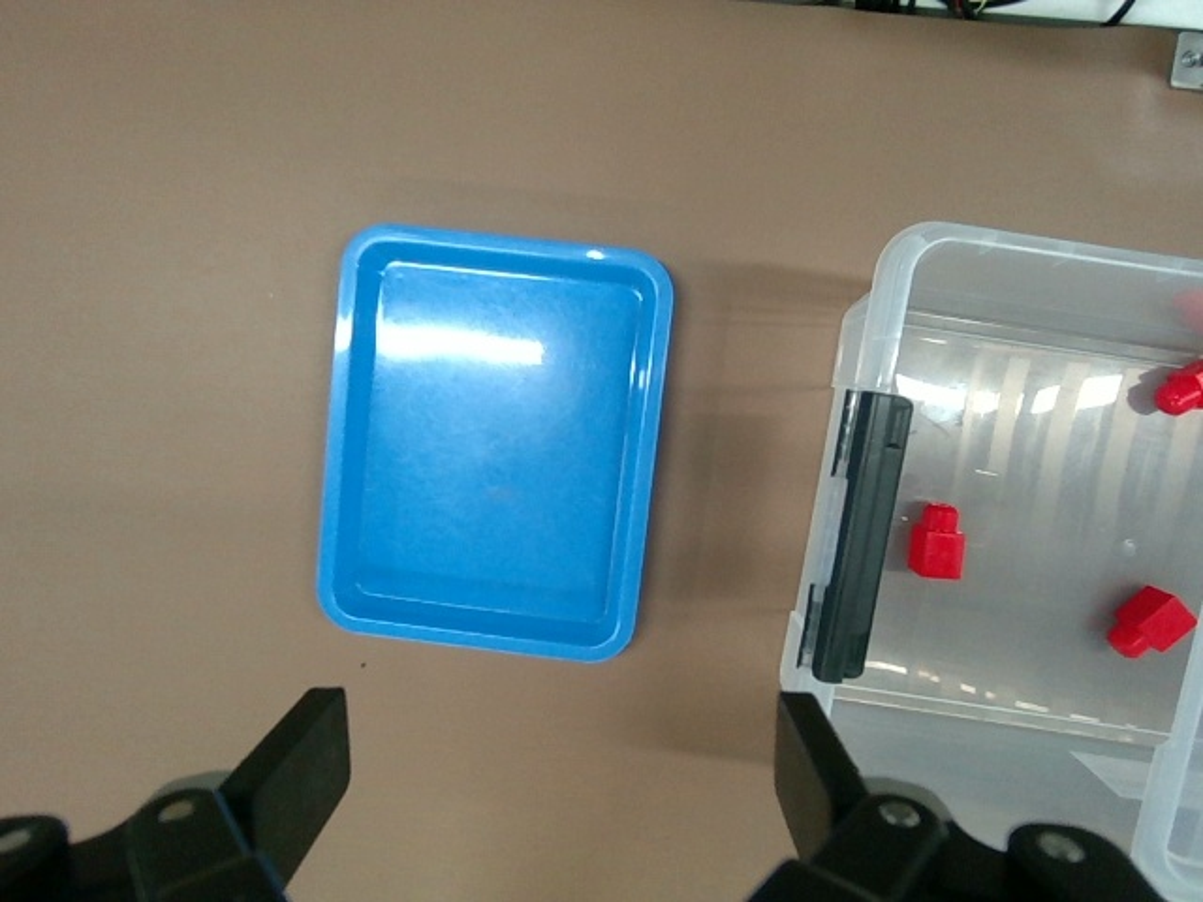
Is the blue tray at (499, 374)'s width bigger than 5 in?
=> yes
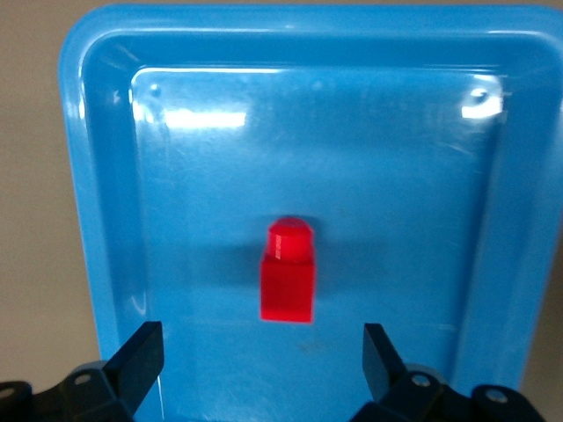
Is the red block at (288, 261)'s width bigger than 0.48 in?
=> yes
